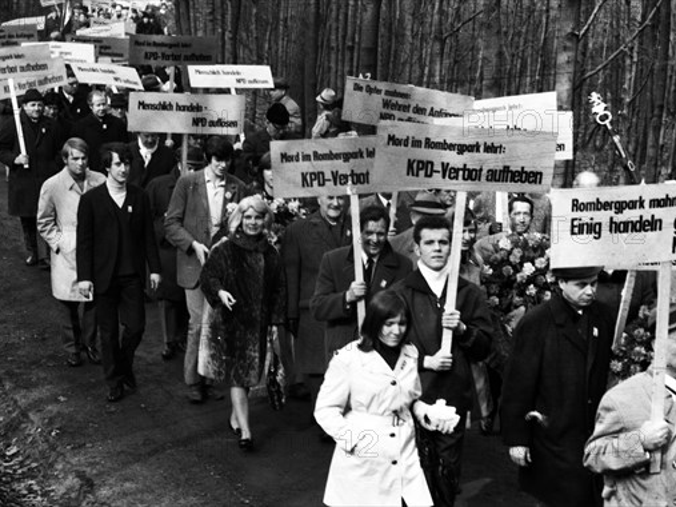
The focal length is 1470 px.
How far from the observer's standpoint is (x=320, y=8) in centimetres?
2405

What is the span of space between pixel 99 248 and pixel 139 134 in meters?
3.67

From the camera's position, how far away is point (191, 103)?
14.4 m

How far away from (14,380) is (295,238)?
3.13 metres

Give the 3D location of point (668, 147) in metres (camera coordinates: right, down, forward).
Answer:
(3.99, -1.28, 17.73)

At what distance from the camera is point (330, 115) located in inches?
635

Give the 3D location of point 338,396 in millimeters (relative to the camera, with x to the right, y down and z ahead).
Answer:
(0, 762, 7797)

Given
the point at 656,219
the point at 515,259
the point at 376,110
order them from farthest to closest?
the point at 376,110, the point at 515,259, the point at 656,219

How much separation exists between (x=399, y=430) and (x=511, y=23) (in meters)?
14.8

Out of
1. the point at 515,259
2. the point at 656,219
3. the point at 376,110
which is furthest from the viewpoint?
the point at 376,110

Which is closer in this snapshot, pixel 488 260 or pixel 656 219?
pixel 656 219

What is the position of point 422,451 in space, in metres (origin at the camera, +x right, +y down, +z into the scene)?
(0.49, 1.16, 8.57)

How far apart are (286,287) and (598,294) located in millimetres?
2462

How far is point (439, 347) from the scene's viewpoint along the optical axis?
8.84 m

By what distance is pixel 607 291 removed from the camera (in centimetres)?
990

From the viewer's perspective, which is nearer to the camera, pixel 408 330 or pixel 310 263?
pixel 408 330

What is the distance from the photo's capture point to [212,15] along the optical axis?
2494 centimetres

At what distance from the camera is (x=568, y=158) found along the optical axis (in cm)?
1276

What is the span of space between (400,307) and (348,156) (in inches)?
101

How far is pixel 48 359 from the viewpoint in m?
13.3

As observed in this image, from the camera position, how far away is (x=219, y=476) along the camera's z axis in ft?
33.6

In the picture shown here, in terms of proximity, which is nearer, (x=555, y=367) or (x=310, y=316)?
(x=555, y=367)

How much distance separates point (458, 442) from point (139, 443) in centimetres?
323
